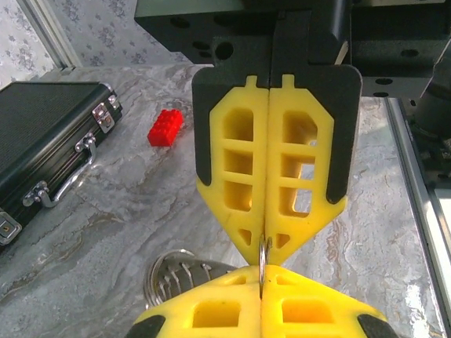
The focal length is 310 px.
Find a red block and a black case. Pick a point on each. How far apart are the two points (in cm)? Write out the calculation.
Red block: at (165, 130), depth ≈ 44.4 cm
Black case: at (45, 117), depth ≈ 41.7 cm
Offset in the image plane ≈ 15.7 cm
Depth offset = 44.4 − 41.7 = 2.7 cm
Distance = √(offset in the image plane² + depth offset²) = √(15.7² + 2.7²) = 15.9 cm
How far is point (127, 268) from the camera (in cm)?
31.6
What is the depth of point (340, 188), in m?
0.091
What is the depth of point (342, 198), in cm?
9.2
